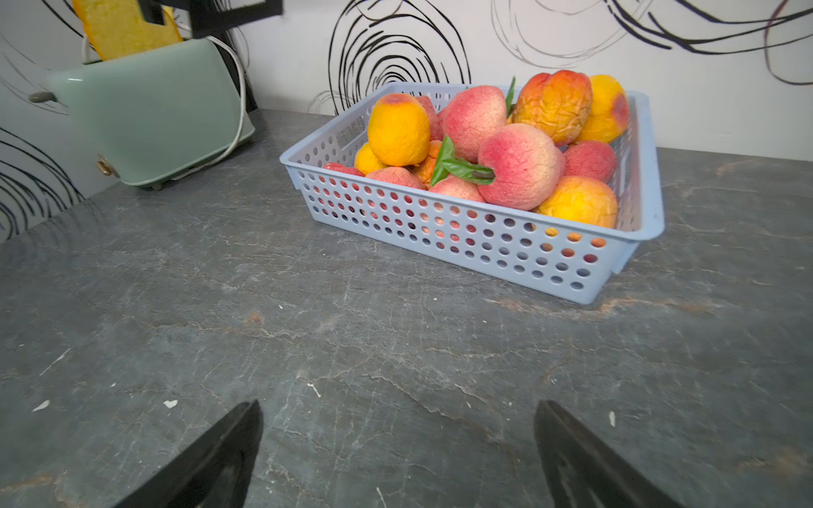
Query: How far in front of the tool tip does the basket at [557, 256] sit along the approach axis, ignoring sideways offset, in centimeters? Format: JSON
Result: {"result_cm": 13.4}
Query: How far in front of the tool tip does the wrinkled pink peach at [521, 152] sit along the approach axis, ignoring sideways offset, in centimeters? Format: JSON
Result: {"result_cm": 16.7}
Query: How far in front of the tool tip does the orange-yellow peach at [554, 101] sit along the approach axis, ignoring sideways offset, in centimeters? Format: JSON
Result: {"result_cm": 23.4}
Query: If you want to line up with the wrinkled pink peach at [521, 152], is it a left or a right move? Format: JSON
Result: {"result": "right"}
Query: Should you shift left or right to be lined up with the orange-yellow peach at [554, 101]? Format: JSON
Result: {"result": "right"}
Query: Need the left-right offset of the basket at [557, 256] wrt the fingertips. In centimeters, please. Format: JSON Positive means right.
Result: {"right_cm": 12.2}
